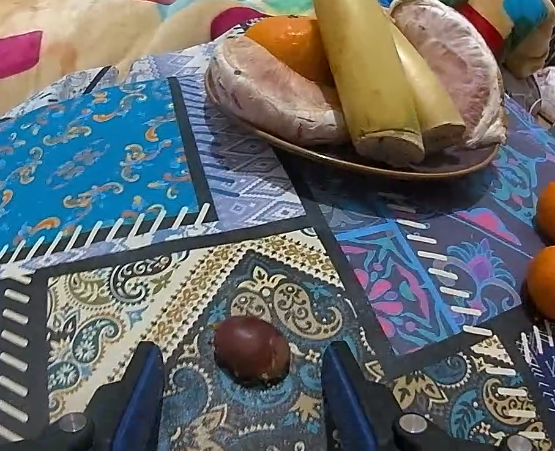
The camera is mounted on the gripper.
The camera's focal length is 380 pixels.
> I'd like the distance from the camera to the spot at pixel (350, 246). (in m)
Estimated at 0.161 meters.
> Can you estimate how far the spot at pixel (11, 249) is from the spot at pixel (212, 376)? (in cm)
That's roughly 11.2 centimeters.
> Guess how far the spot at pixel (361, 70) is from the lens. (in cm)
It's 16.1 centimeters away.
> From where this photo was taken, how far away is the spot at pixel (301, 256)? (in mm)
I'd estimate 155 millimeters.
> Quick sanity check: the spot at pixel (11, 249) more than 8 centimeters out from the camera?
Yes
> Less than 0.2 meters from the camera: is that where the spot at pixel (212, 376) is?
Yes
